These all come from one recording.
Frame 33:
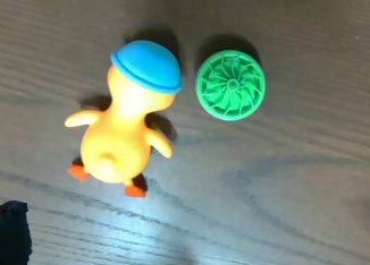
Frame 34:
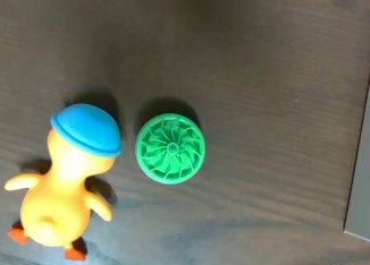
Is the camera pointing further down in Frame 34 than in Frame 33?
No.

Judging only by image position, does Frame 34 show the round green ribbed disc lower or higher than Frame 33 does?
Lower.

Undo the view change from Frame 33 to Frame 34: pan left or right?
Left.

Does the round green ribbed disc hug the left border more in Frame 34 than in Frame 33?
Yes.

